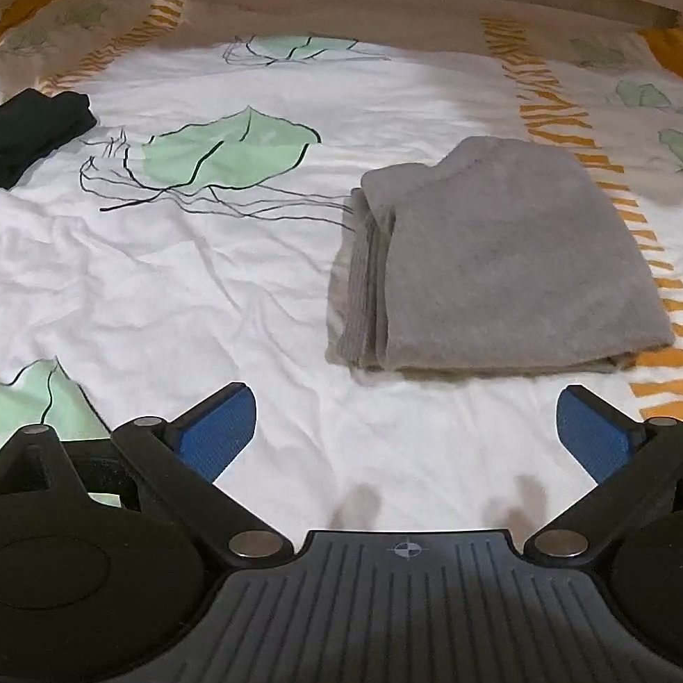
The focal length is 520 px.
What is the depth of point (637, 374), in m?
0.309
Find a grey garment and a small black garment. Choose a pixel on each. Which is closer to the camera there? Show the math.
Grey garment: pixel (497, 261), depth ≈ 32.6 cm
Small black garment: pixel (0, 140), depth ≈ 46.6 cm
Compare the depths: 32.6 < 46.6
Closer: grey garment
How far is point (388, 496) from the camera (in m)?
0.234
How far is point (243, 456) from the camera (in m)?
0.246
